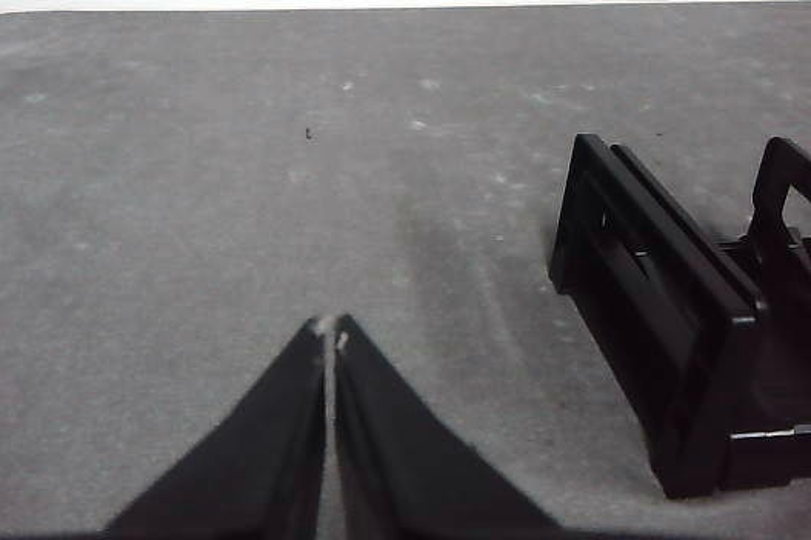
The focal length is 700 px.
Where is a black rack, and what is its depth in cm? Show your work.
Position in the image: (699, 320)
Opposite edges: (680, 205), (680, 496)
Span in pixels = 496 − 205 = 291 px
Actual span ≈ 9.8 cm
Depth = focal length × actual span ÷ span in pixels = 700 × 9.8 ÷ 291 = 23.6 cm
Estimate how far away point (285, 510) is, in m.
0.08
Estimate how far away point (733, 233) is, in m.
0.37
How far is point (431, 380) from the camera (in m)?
0.28
